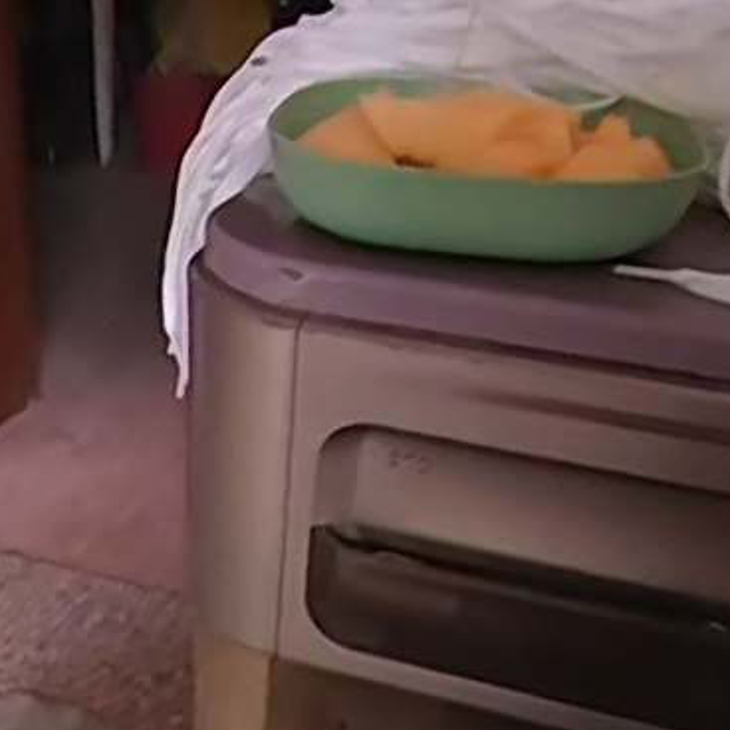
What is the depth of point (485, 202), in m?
0.40
